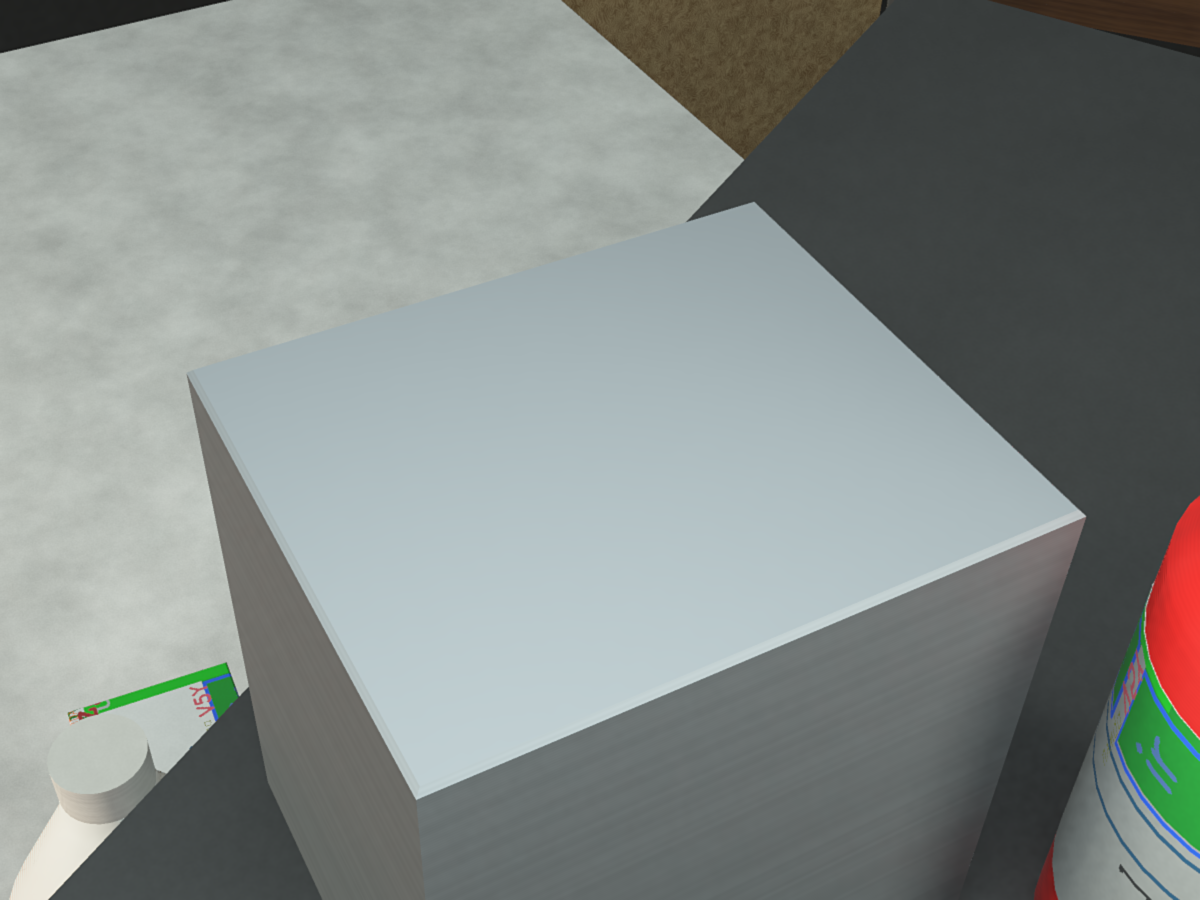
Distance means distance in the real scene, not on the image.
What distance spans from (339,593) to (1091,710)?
162mm

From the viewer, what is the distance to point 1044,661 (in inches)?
11.59

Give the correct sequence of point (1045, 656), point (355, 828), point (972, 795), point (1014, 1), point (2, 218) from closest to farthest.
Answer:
point (355, 828) → point (972, 795) → point (1045, 656) → point (2, 218) → point (1014, 1)

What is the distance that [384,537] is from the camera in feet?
0.61

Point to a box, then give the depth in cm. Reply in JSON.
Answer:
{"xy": [629, 584], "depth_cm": 18.1}

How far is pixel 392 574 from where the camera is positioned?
181 millimetres

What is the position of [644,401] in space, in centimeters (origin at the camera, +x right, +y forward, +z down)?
(0.6, 20.4, -0.6)

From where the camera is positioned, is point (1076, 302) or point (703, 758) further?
point (1076, 302)

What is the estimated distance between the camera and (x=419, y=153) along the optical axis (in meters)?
1.30

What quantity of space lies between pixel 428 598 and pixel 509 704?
0.02 m

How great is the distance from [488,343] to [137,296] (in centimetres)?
100.2

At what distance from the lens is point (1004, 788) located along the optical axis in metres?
0.27

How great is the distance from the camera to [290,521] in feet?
0.61

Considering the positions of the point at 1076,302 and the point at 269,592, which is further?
the point at 1076,302

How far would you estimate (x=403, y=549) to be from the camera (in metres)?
0.18

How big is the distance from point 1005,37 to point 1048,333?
14.0 cm

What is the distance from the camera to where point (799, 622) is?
0.583 feet

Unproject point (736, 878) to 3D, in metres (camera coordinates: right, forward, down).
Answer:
(0.018, 0.207, 0.056)
